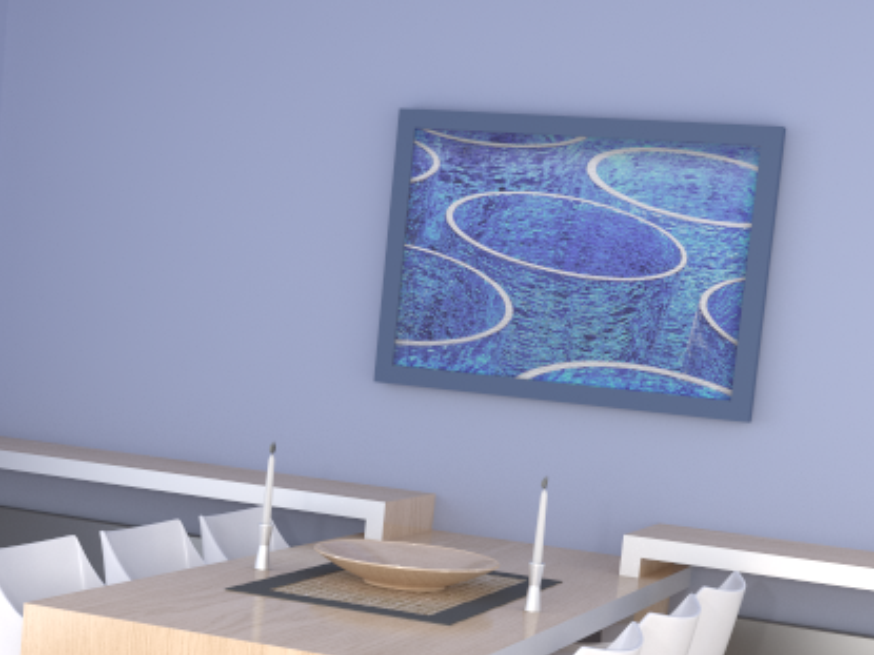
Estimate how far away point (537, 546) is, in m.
4.692
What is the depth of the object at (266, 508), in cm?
501.0
